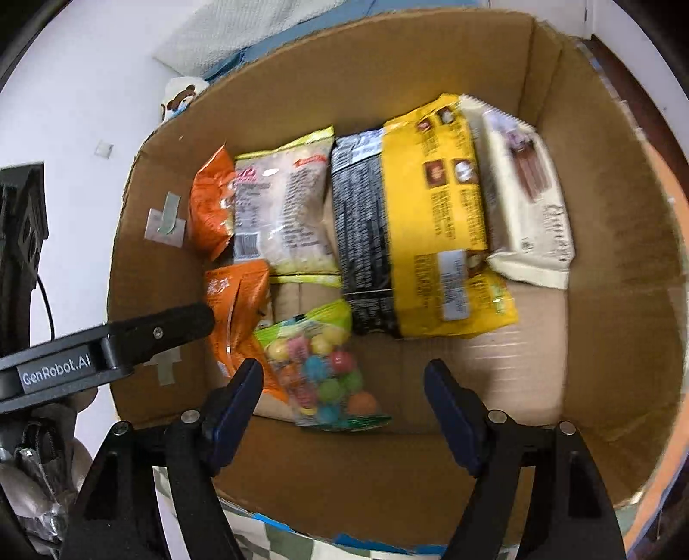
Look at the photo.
Prompt: Locate the white-green pack and estimate the distance from the camera (inches).
Response: 283,206, 6.9 inches

Prompt: Depth check: is the surface at 269,492 in front of the surface at 348,104 from the camera's point of view?
Response: yes

Prompt: Please report the distance between the lens and the cream pack at pixel 529,206. (in inches)
Response: ~4.4 inches

